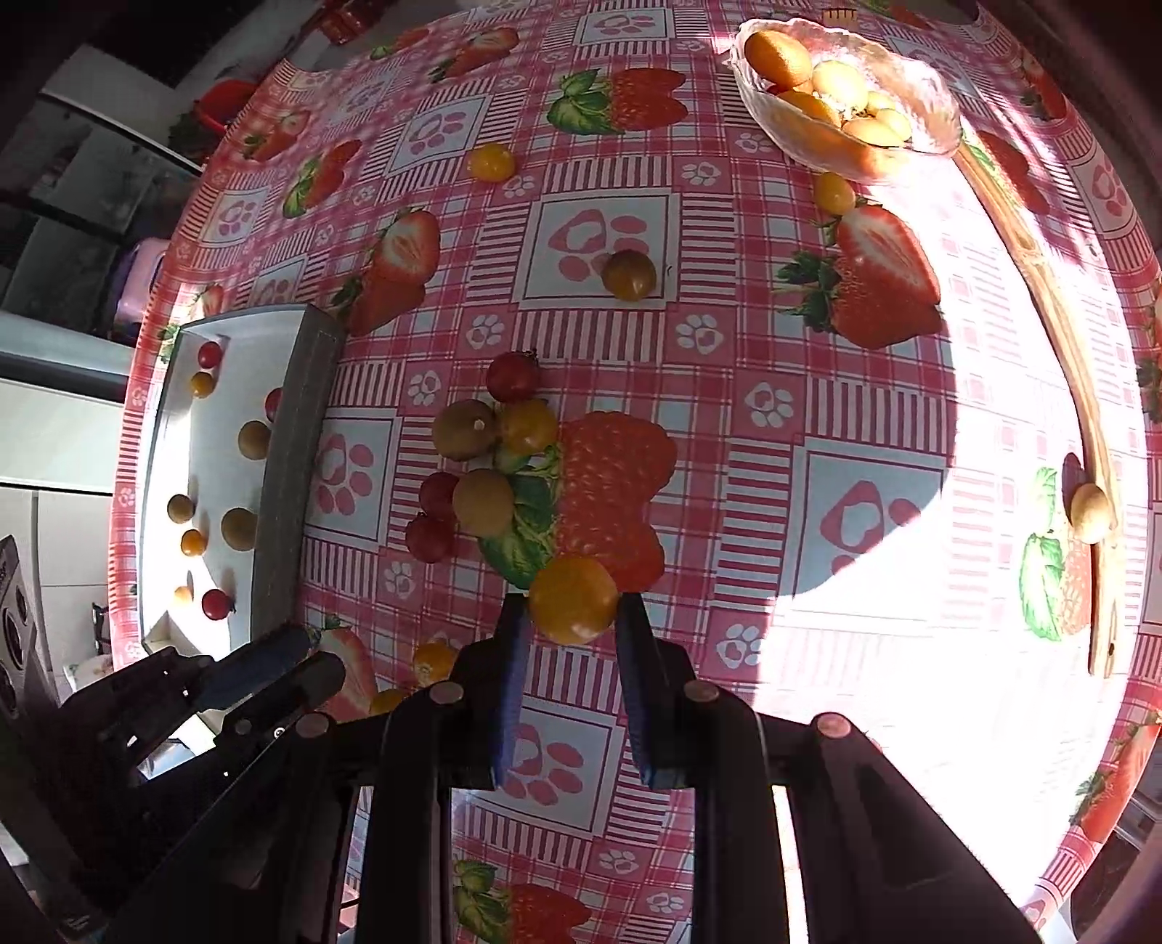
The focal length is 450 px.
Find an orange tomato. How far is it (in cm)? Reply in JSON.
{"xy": [526, 424], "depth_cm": 16.8}
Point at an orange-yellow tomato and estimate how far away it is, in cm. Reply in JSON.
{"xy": [574, 591], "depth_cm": 11.0}
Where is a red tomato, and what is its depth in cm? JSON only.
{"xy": [429, 539], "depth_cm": 18.1}
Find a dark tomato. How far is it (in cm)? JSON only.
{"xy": [514, 375], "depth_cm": 17.1}
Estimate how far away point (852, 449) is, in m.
0.15
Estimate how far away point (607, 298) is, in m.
0.18
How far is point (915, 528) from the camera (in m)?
0.14
